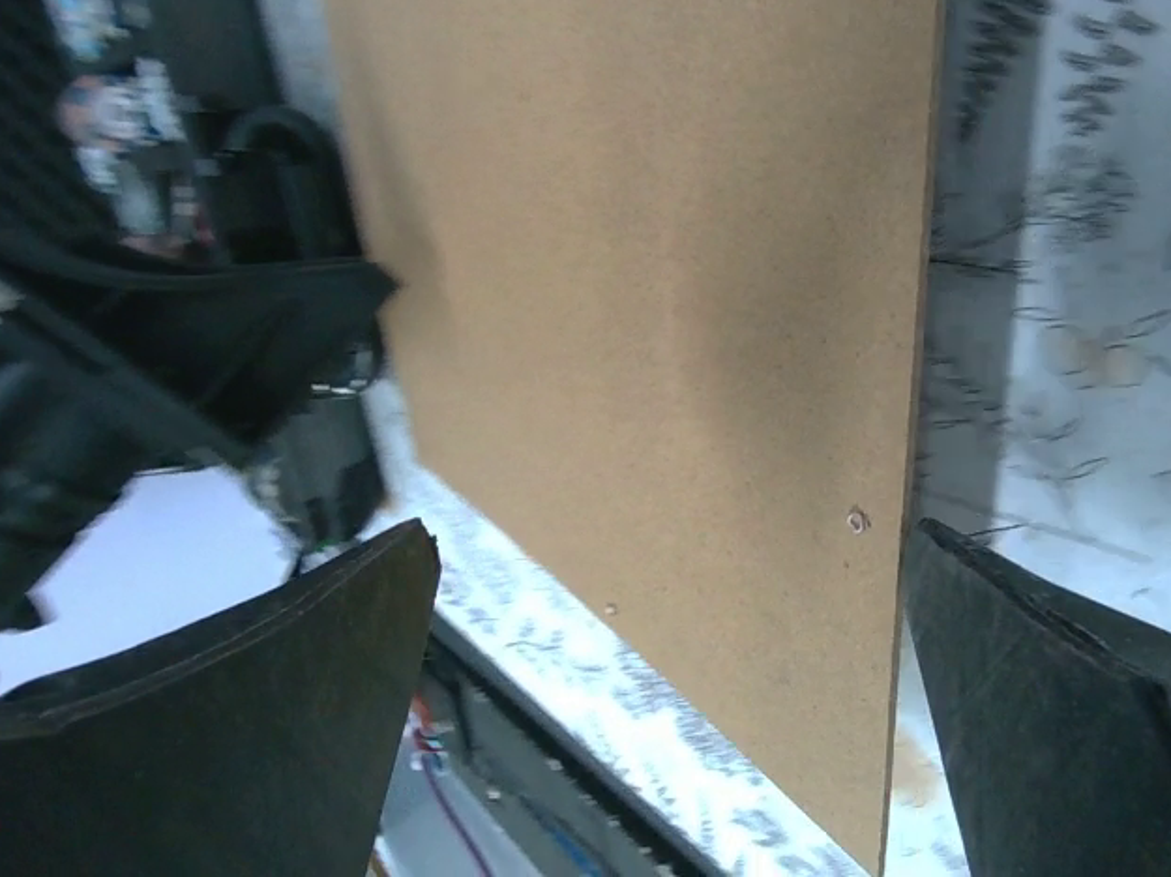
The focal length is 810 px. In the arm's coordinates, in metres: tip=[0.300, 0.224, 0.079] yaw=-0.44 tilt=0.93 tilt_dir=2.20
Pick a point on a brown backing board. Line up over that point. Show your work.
Brown backing board: pixel (636, 145)
Spot straight below the gripper: (876, 433)
Gap right in the picture ≈ -0.084 m
Gap up in the picture ≈ 0.054 m
Picture right, in the arm's axes = (cos(yaw), sin(yaw)) = (cos(-0.44), sin(-0.44)) = (0.905, -0.426)
Picture up, in the arm's axes = (-sin(yaw), cos(yaw)) = (0.426, 0.905)
Move = gap right · picture right + gap up · picture up = -0.084 · (0.905, -0.426) + 0.054 · (0.426, 0.905) = (-0.053, 0.085) m
Goal = tip + move = (0.300, 0.224) + (-0.053, 0.085) = (0.247, 0.309) m
Distance to move = √((-0.053)² + 0.085²) = 0.100 m
Lined up before the move (within 0.02 m)? 0.100 ≥ 0.02, so no
